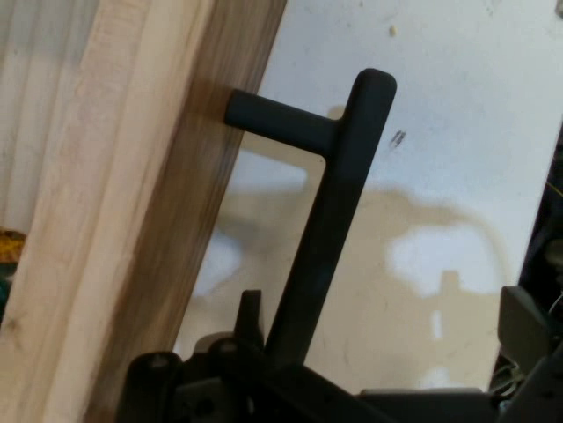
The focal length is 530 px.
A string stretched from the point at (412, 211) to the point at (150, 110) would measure 16.1 cm.
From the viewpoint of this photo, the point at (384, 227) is 25.2 cm away.
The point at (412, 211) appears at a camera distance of 25.1 cm.
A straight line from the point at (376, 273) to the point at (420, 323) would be 3.1 cm long.
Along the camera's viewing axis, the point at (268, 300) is 25.6 cm out.
